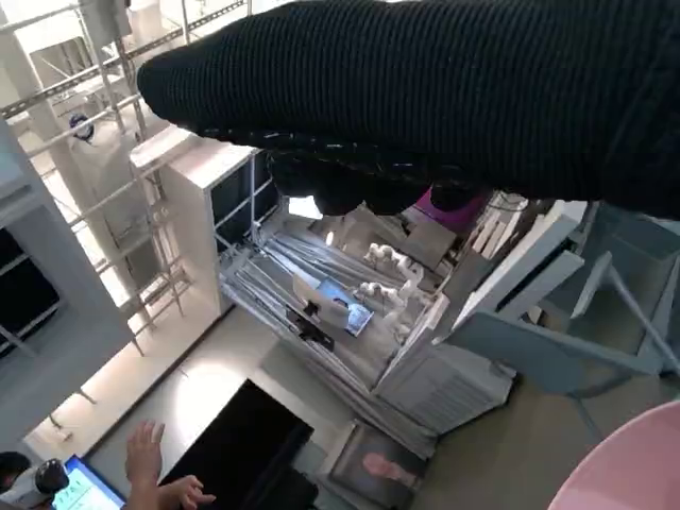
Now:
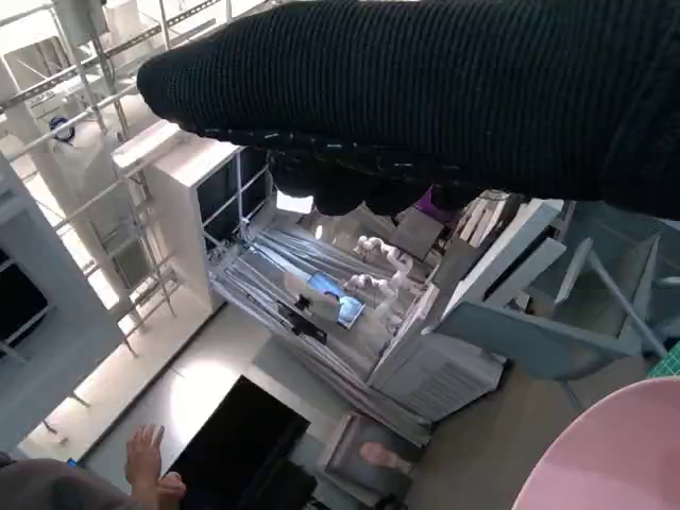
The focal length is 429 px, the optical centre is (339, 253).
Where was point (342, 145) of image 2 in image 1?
on the gripper
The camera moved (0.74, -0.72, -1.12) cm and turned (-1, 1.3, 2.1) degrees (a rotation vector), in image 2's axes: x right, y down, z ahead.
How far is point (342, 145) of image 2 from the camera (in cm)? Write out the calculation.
In image 1: it moves with the camera, so can't triangulate
Estimated depth ~ 7.2 cm
